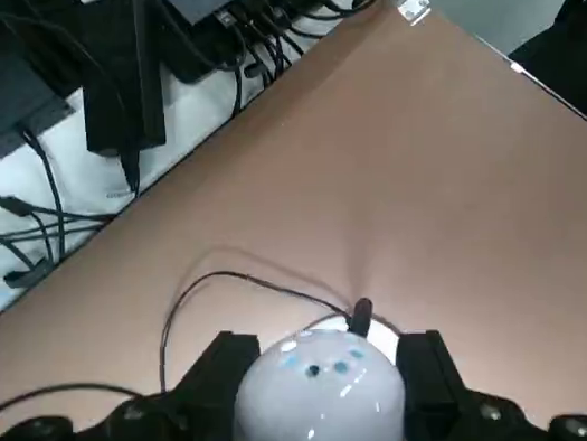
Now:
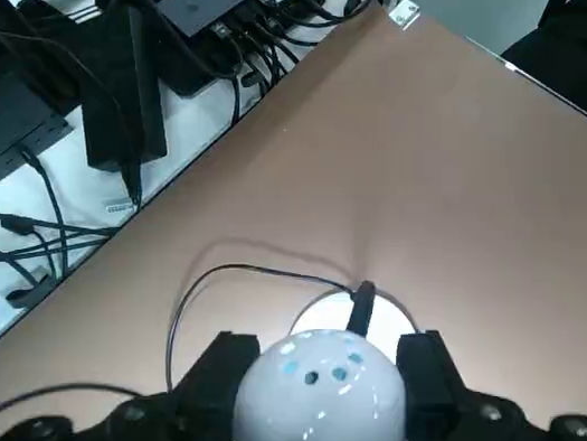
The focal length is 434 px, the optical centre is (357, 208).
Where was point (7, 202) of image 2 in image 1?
[5, 184]
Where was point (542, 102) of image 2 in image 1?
[548, 108]
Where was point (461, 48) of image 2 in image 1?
[469, 48]
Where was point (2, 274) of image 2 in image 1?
[0, 256]
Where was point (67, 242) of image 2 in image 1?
[65, 227]
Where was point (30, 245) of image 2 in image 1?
[28, 228]
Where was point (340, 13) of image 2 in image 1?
[348, 6]
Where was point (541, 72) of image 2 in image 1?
[552, 72]
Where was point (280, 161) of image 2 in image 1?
[278, 156]
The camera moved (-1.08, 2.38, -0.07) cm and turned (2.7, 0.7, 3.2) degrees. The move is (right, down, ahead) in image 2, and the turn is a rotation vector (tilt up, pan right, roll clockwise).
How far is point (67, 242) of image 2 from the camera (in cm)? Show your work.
Same point in image 1: (65, 227)
Lens distortion: small
Without the rotation = (65, 227) rotated by (-2.7, -0.7, -3.2) degrees = (58, 264)
Shift in y = 264 − 242 = 22 px
Pixels from centre = 264 − 208 = 56 px
Depth = (focal length × move down − pixels from centre × move ahead) / shift = (434 × 2.38 − 56 × (-0.07)) / 22 = (1032.92 − (-3.92)) / 22 = 1036.84 / 22 = 47.1 cm
